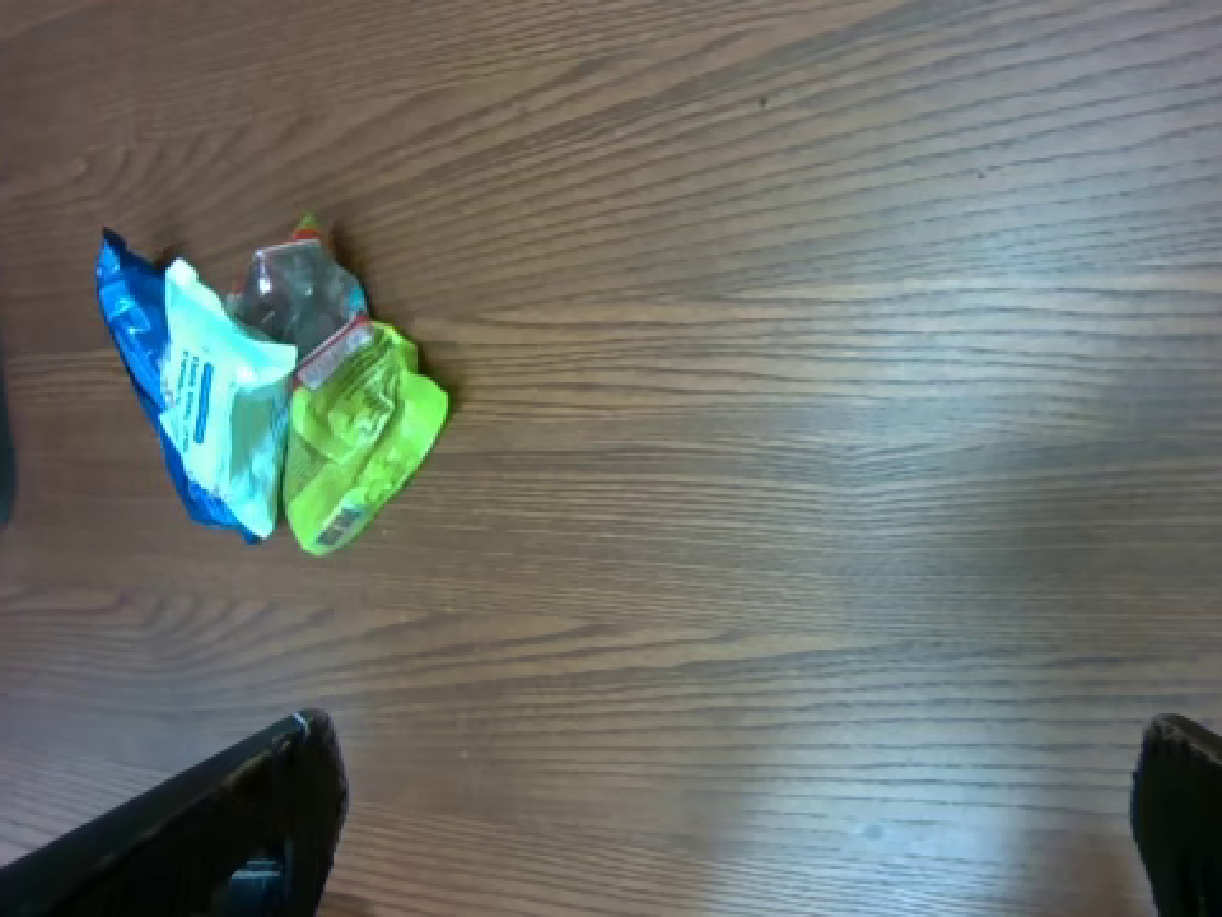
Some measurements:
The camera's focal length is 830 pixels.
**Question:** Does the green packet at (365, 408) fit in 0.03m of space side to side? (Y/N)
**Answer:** N

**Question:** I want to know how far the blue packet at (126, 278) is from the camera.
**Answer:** The depth is 0.464m.

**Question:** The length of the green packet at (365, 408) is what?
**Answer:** around 0.108m

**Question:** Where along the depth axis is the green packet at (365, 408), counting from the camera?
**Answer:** I'd say 0.431m.

